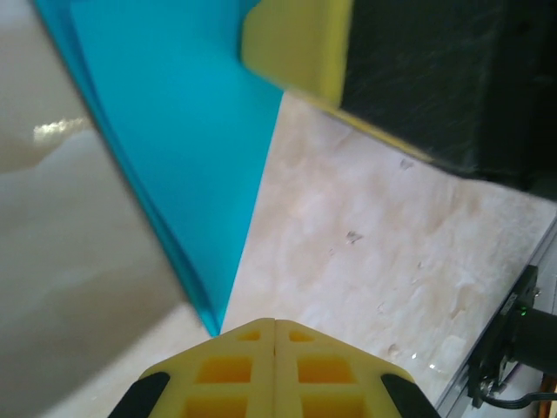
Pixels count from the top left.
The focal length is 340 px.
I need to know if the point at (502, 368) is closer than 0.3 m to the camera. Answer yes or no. No.
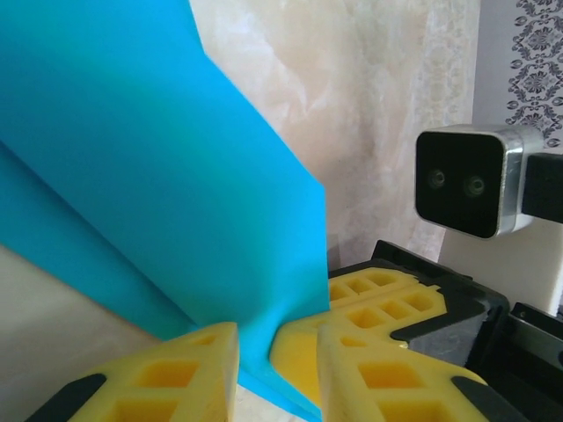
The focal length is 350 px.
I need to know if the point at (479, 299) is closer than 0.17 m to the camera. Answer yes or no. Yes.
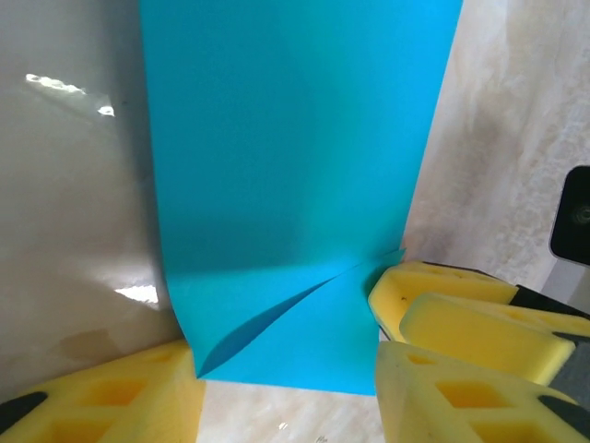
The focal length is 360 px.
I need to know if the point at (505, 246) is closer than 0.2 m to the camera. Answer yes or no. No.
